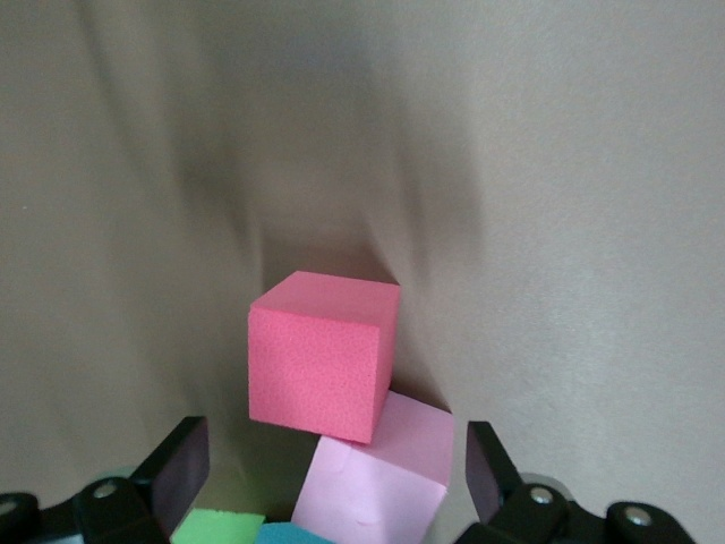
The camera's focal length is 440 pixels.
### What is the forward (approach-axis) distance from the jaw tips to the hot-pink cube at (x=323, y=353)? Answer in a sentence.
The approach depth from the fingertips to the hot-pink cube at (x=323, y=353) is about 33 mm.

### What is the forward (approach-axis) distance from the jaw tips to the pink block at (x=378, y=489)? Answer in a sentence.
The approach depth from the fingertips to the pink block at (x=378, y=489) is about 40 mm.

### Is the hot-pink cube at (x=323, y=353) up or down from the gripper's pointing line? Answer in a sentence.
In gripper coordinates, the vertical direction toward the hot-pink cube at (x=323, y=353) is up.

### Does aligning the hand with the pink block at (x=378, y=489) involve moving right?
Yep

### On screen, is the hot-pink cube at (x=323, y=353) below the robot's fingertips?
Nope.

